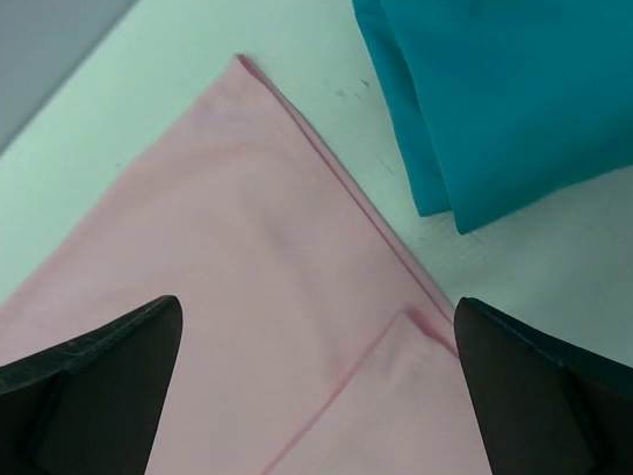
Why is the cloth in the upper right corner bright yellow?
It isn't yellow; it's teal.

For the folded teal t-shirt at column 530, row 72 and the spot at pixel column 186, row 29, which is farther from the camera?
The spot at pixel column 186, row 29

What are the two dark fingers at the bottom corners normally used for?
Gripping and picking up objects

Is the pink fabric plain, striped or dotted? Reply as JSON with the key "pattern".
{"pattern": "plain"}

